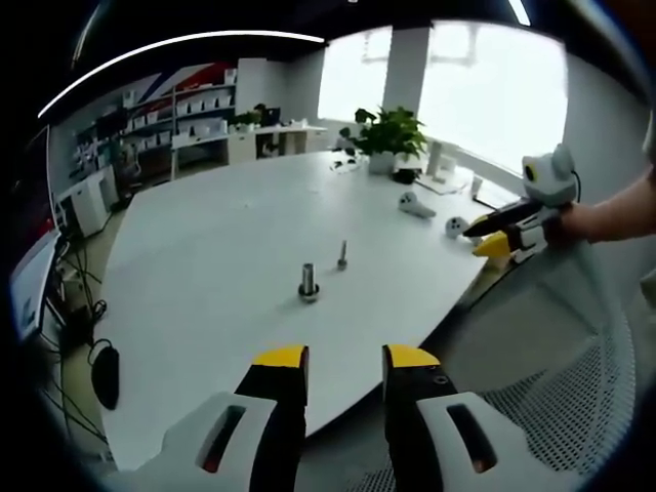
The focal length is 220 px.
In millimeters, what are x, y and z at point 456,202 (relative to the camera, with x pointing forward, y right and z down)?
(858, 508, -212)

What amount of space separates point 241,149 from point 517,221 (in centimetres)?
307.6

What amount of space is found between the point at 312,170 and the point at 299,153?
106.13 inches

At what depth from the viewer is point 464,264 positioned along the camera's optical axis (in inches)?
19.00

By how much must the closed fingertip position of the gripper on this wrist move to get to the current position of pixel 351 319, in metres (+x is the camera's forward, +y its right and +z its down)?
(0.210, 0.016, 0.060)

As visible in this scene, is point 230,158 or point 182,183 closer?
point 182,183

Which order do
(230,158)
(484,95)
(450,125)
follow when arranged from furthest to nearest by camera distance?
1. (230,158)
2. (450,125)
3. (484,95)

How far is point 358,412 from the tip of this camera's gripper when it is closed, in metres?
0.188

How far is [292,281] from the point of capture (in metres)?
0.389

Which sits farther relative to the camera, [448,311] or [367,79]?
[367,79]

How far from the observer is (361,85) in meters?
2.899

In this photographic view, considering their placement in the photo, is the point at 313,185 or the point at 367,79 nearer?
the point at 313,185

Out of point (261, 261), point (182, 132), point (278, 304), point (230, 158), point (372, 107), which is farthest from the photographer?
point (182, 132)

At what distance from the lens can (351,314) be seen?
34.3 centimetres

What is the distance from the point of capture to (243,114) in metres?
2.630

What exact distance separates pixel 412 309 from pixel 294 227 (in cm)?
34.5

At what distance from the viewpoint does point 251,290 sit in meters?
0.357

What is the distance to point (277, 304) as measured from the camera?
0.341m

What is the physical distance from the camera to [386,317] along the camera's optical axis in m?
0.343

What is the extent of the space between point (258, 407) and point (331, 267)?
38.1 centimetres

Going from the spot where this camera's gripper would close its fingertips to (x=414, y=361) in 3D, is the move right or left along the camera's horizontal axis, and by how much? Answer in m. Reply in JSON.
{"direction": "right", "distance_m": 0.037}

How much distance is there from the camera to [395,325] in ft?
1.086

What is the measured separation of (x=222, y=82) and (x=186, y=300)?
555.8cm

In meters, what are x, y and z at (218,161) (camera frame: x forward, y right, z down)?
(3.869, -2.680, -1.916)

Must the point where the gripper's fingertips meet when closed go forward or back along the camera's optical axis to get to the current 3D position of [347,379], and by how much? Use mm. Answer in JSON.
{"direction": "forward", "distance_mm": 127}

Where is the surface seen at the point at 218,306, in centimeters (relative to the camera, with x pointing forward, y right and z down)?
(31.7, -21.0, 9.7)

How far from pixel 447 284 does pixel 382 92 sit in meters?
3.326
